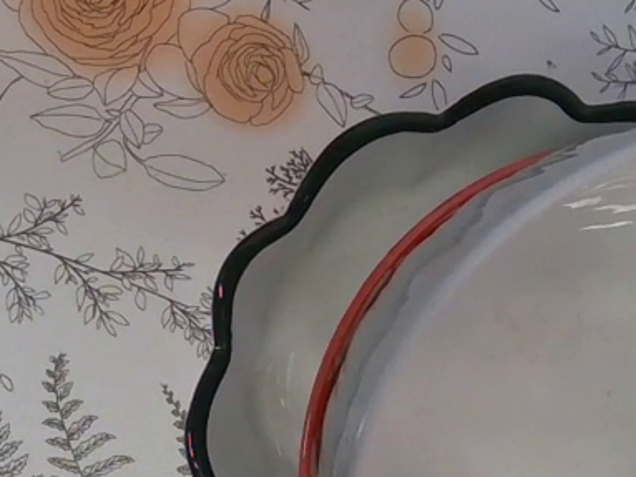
depth from camera for the scalloped bowl at (271, 333)
In cm, please. Reply in plain English. Answer: I'd estimate 15.8 centimetres.
depth from camera for the surface at (469, 417)
In cm, please. Reply in plain English. Answer: I'd estimate 15.4 centimetres.
depth from camera for the surface at (226, 399)
In cm, please. Reply in plain English. Answer: I'd estimate 14.2 centimetres.
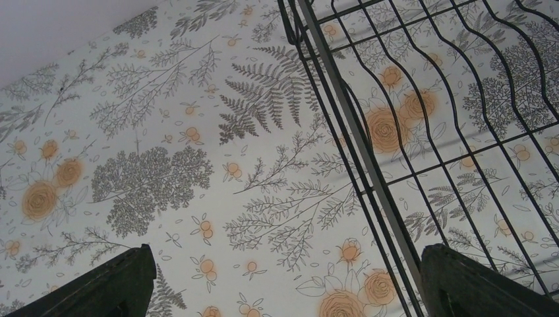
depth from camera for the white cloth at (165, 99)
In cm, please. Reply in plain English. Answer: I'd estimate 30.7 centimetres.
depth from camera for the surface at (28, 86)
In cm, please. Reply in plain English. Answer: I'd estimate 33.1 centimetres.
depth from camera for the surface at (541, 249)
In cm, please. Reply in plain English. Answer: I'd estimate 23.7 centimetres.
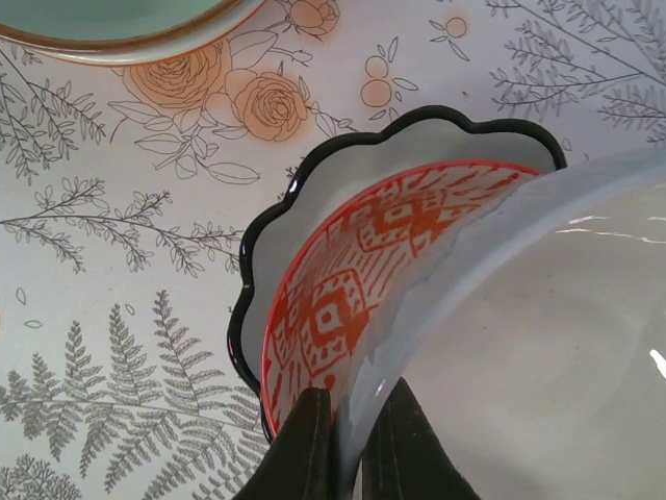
depth from camera for the surface at (498, 463)
In cm, please. Reply in plain English. Answer: I'd estimate 13.5 centimetres.
depth from camera for the plain white bowl at (597, 333)
In cm, please. Reply in plain English. Answer: I'd estimate 13.7 centimetres.
depth from camera for the pinkish-orange patterned bowl at (368, 271)
In cm, please. Reply in plain English. Answer: I'd estimate 14.3 centimetres.
